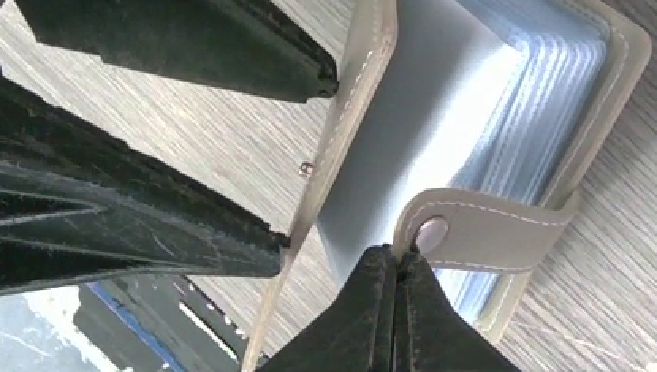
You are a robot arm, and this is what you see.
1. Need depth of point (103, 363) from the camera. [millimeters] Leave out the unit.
400
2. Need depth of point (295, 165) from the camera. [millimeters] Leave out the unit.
247
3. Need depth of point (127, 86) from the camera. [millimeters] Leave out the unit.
277
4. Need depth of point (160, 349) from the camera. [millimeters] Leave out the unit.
361
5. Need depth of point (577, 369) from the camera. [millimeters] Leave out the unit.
219
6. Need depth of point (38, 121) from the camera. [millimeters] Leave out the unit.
114
